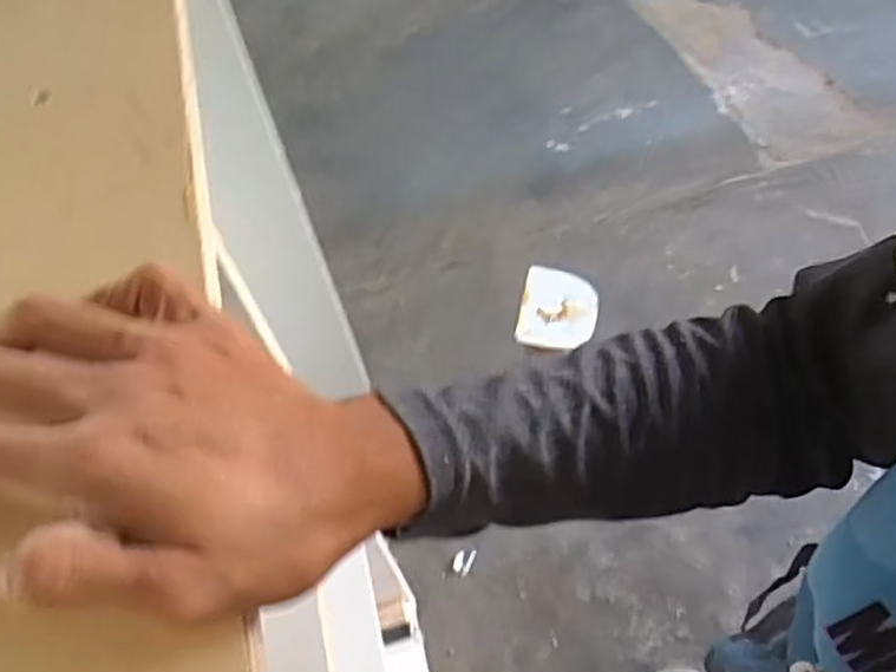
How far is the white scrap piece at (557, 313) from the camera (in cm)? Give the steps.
Edge pixels: (565, 271), (549, 350)
Physical span ~ 13.2 cm
Span in the image = sqrt((565 - 549)**2 + (350 - 271)**2) = 81 px
Focal length ~ 820 px
Distance = focal length * physical span / span in the image = 820 * 13.2 / 81 = 133.6 cm
